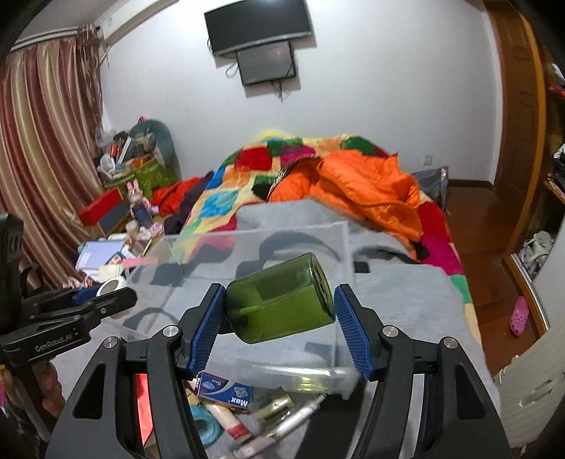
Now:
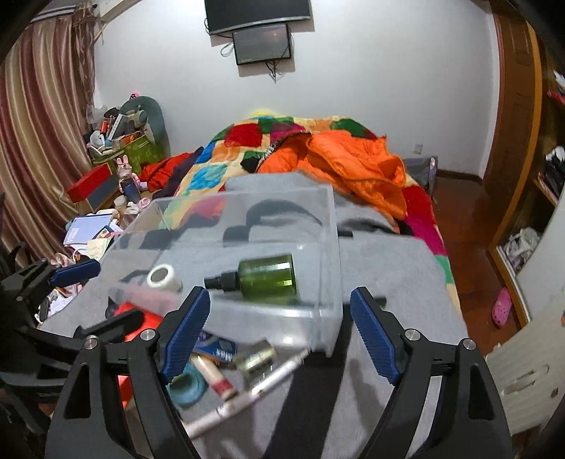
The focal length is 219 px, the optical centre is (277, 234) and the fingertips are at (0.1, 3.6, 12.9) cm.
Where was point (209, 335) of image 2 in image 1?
[224, 382]
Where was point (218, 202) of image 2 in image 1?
[229, 237]
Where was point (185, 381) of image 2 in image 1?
[201, 425]
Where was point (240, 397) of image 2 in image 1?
[256, 440]
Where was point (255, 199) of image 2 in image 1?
[267, 233]
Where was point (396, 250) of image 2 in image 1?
[414, 282]
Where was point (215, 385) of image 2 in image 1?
[231, 430]
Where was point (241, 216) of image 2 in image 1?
[253, 250]
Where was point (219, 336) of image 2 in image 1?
[235, 381]
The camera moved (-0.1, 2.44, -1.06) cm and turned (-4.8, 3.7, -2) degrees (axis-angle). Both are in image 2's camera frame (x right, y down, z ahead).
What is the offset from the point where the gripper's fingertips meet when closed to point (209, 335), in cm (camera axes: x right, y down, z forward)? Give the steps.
Same point in image 1: (224, 382)
Lens distortion: too large to triangulate
Depth by eye ≈ 17.3 cm
Right of the camera ≈ -6.1 cm
Down from the camera ≈ 9.0 cm
Offset = (right, down, depth) - fingertips = (-6.1, 9.0, 17.3) - (0.1, 3.6, 12.9) = (-6.2, 5.4, 4.4) cm
Is that point where the fingertips would close? no
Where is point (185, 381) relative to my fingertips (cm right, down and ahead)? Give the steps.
Same point in image 1: (201, 425)
Lens distortion: too large to triangulate
Depth by eye ≈ 14.5 cm
Right of the camera ≈ -8.0 cm
Down from the camera ≈ 12.7 cm
Offset = (right, down, depth) - fingertips = (-8.0, 12.7, 14.5) - (0.1, 3.6, 12.9) = (-8.1, 9.1, 1.6) cm
Is that point where the fingertips would close? no
